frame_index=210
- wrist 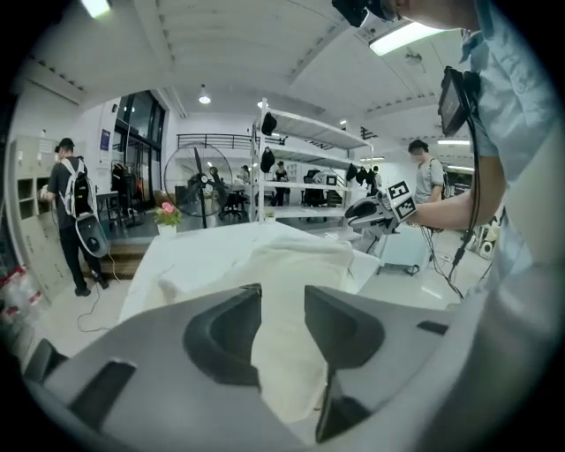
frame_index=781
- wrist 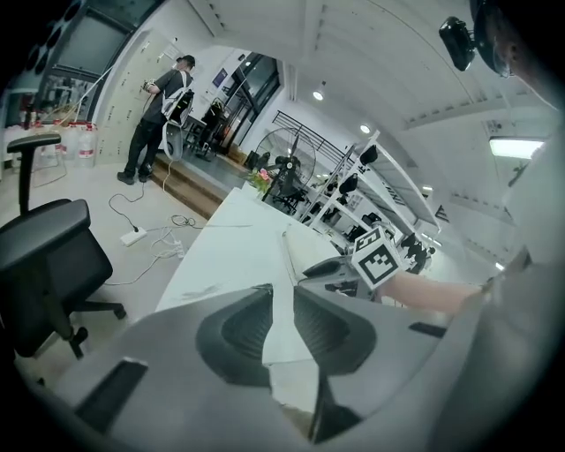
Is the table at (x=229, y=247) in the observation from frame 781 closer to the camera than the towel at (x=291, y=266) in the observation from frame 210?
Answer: Yep
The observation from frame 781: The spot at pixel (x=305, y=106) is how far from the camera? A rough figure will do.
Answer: Approx. 5.6 metres
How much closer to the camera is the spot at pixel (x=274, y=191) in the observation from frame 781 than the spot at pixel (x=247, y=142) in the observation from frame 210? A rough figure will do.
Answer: 4.7 metres
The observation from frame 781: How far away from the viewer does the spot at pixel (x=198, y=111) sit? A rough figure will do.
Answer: Approx. 2.2 metres
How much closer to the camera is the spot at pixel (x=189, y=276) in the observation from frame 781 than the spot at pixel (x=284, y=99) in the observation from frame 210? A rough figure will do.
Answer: 4.4 metres
